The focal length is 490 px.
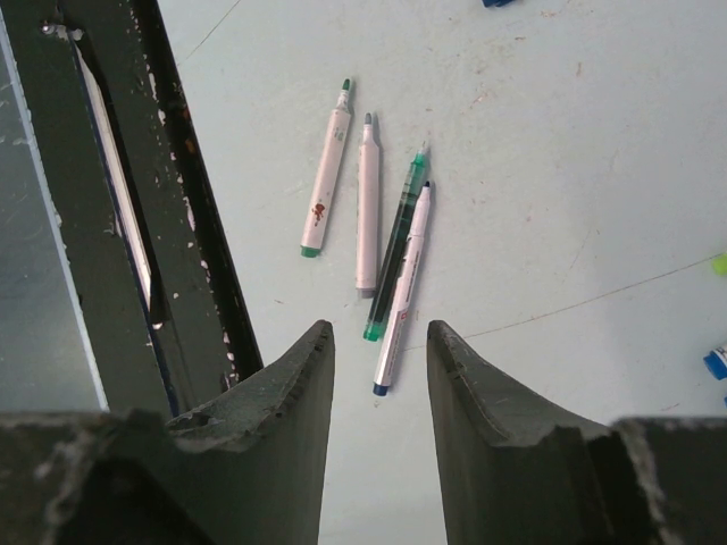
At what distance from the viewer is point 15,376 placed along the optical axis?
41.3 cm

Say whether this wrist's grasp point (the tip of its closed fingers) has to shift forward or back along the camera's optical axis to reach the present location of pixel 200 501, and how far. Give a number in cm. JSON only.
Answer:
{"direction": "back", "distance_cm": 9.6}

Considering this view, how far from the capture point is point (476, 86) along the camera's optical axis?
279 mm

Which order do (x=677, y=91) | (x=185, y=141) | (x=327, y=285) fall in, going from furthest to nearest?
(x=185, y=141) → (x=327, y=285) → (x=677, y=91)

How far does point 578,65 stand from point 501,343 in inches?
6.28

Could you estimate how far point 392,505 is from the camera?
308 millimetres

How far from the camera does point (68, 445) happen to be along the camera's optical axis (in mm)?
35

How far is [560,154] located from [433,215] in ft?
0.256

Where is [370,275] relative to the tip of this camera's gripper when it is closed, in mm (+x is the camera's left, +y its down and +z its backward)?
(0, -16, -149)

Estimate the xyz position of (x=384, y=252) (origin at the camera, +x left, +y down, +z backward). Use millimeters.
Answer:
(-13, -12, -303)

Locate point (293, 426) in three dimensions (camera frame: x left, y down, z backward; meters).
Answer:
(0.012, 0.027, -0.088)

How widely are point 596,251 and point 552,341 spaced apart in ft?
0.181

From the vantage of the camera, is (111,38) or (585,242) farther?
(111,38)

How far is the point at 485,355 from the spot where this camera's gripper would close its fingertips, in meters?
0.154

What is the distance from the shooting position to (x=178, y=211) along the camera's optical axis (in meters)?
0.352

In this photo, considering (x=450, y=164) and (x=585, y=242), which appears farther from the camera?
(x=450, y=164)

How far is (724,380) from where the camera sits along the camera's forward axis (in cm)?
24.2

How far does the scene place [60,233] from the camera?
388mm

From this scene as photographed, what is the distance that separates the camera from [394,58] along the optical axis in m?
0.296

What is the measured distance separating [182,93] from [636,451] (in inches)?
15.08

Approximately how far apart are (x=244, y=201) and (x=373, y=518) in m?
0.225

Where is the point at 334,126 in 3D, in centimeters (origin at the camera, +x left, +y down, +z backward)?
(1.7, -8.9, -30.0)

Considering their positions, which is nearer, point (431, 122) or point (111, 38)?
point (431, 122)

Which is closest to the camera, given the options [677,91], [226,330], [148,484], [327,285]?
[148,484]

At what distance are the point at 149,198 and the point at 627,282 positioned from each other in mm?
321

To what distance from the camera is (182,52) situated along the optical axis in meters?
0.348

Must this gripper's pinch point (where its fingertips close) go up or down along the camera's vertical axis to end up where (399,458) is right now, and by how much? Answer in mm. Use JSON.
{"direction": "down", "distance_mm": 98}
